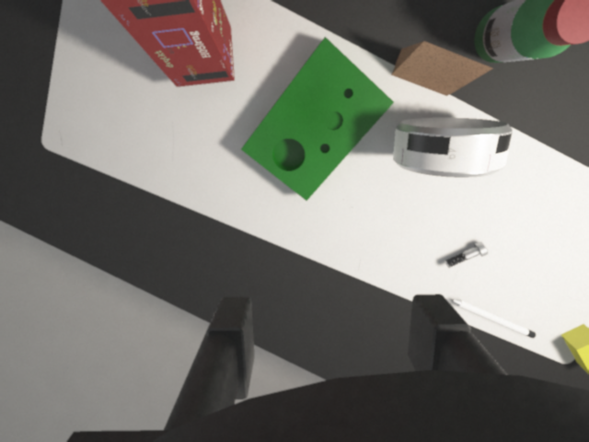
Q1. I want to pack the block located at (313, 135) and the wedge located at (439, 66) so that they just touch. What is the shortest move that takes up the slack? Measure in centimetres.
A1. 1.7 cm

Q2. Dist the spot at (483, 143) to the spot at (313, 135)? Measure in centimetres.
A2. 13.2 cm

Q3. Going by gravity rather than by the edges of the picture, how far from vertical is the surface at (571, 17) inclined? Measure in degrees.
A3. 90°

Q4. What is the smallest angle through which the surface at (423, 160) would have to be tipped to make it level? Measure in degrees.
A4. 44°

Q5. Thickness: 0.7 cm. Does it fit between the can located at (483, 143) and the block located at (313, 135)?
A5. yes

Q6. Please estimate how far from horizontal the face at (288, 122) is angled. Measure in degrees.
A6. 0°

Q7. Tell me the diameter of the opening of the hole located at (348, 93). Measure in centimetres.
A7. 0.8 cm

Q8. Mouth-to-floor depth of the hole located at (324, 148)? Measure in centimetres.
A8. 0.9 cm

